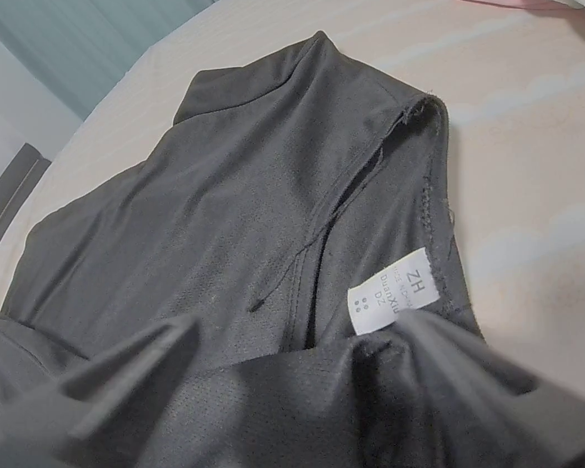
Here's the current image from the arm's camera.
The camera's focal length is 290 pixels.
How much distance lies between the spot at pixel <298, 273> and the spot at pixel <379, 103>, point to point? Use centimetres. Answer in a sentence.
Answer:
I'd say 10.2 centimeters.
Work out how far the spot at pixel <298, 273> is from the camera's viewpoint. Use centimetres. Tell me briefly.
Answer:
12.9 centimeters or so.
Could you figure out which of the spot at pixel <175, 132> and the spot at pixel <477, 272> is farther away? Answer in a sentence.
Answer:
It's the spot at pixel <175, 132>.
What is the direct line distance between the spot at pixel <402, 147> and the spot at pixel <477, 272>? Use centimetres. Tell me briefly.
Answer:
Roughly 6.3 centimeters in a straight line.
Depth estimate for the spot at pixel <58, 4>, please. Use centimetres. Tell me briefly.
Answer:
Maybe 111.0 centimeters.
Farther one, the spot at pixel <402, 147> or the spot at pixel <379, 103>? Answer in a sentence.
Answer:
The spot at pixel <379, 103> sits farther back.
